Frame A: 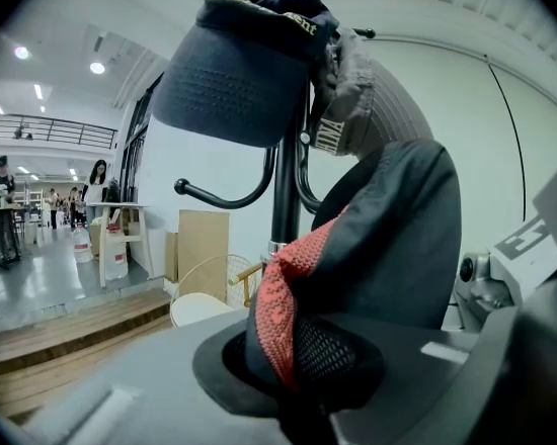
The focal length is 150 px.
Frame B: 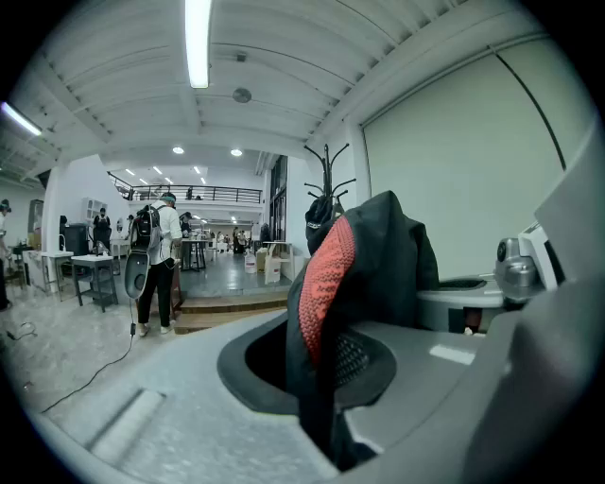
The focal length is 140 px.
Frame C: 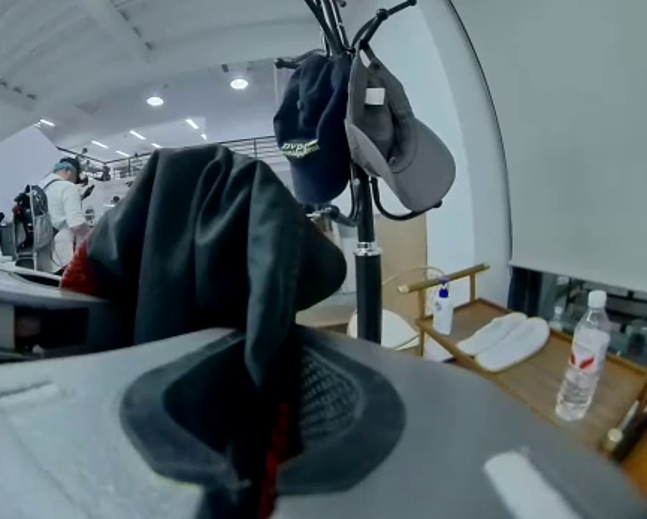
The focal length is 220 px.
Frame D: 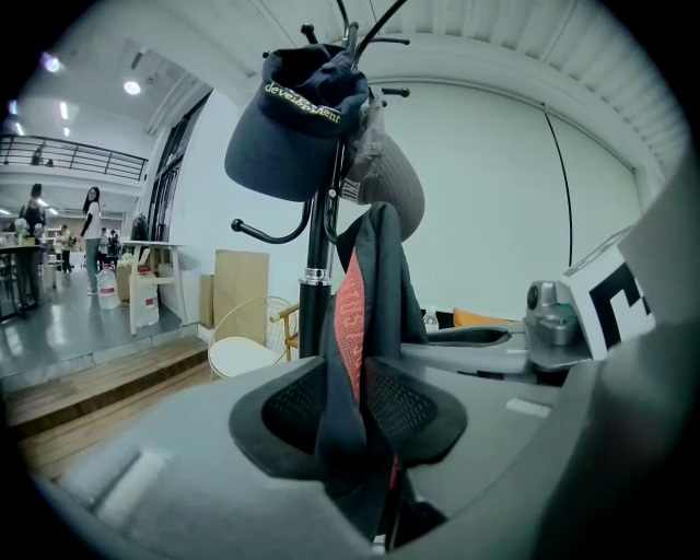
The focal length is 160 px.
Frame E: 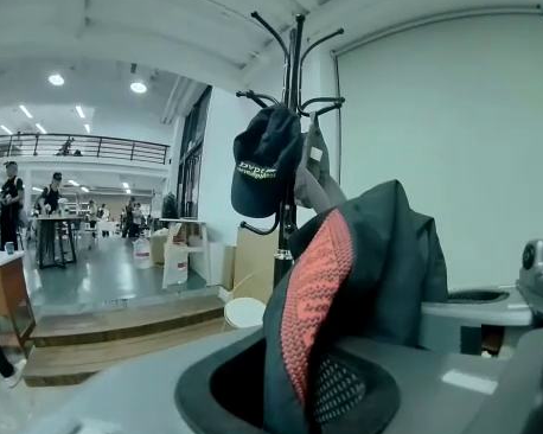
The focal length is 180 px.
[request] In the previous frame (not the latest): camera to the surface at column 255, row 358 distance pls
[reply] 763 mm
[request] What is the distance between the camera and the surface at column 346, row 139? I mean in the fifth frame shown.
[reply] 1204 mm
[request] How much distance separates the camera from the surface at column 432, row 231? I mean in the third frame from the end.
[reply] 1156 mm
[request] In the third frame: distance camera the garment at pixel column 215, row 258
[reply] 92 mm
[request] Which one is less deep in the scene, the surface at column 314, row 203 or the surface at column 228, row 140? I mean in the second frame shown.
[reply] the surface at column 314, row 203
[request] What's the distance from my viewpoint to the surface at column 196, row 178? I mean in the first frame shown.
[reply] 1185 mm
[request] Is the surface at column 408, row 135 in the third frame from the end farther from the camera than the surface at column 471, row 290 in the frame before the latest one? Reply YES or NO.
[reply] NO
